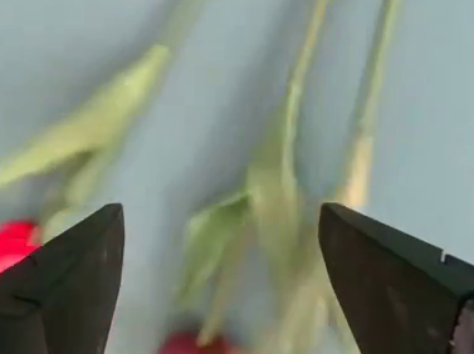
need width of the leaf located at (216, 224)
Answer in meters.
0.020 meters
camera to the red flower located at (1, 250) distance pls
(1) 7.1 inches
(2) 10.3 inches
1
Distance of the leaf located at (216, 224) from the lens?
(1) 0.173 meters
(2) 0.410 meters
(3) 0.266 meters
1
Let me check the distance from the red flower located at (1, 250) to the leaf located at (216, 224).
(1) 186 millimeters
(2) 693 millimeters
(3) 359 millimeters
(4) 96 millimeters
4
